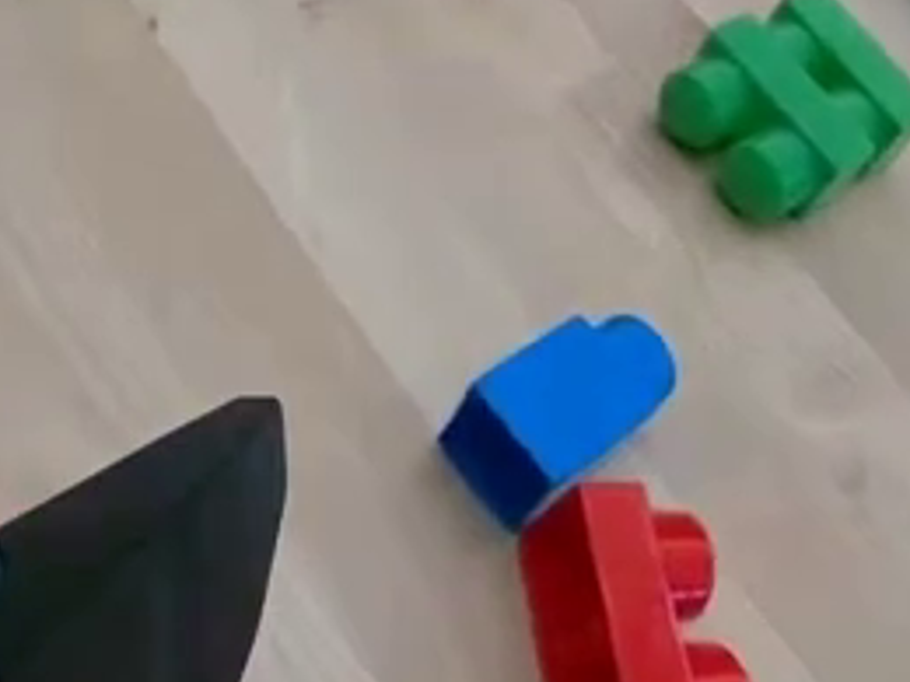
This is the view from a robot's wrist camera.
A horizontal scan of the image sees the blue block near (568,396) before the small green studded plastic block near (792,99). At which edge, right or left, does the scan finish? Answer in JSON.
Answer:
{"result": "right"}
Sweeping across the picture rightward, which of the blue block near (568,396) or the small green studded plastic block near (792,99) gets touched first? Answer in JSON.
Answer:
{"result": "the blue block"}
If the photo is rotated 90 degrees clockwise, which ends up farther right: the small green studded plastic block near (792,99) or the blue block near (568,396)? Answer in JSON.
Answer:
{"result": "the small green studded plastic block"}
